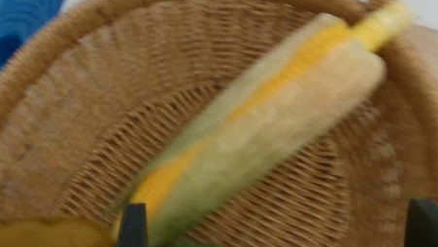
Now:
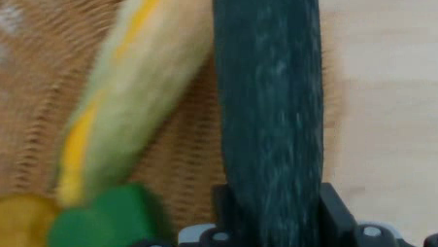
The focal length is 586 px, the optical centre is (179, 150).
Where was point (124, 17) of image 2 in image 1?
[252, 78]
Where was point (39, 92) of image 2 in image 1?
[115, 116]
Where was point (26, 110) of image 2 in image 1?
[97, 130]
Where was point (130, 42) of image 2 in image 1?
[252, 105]
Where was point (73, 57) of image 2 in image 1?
[159, 92]
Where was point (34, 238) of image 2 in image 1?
out of view
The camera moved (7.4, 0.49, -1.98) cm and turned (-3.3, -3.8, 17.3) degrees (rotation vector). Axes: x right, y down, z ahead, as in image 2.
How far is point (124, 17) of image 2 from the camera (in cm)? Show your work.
Same point in image 1: (252, 78)
Lens distortion: small
With the camera's turn undone = (252, 78) rotated by (3.3, 3.8, -17.3) degrees = (262, 18)
Parallax in x = 262 − 124 = 138 px
Pixels from centre = 262 − 179 = 83 px
Depth = (focal length × move right − pixels from centre × move ahead) ÷ parallax = (586 × 7.4 − 83 × (-1.98)) ÷ 138 = (4336.4 − (-164.34)) ÷ 138 = 4500.74 ÷ 138 = 32.6 cm
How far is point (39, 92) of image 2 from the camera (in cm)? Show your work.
Same point in image 1: (115, 116)
Lens distortion: small
With the camera's turn undone = (115, 116) rotated by (3.3, 3.8, -17.3) degrees = (141, 98)
Parallax in x = 141 − 39 = 102 px
Pixels from centre = 141 − 179 = -38 px
Depth = (focal length × move right − pixels from centre × move ahead) ÷ parallax = (586 × 7.4 − (-38) × (-1.98)) ÷ 102 = (4336.4 − 75.24) ÷ 102 = 4261.16 ÷ 102 = 41.8 cm
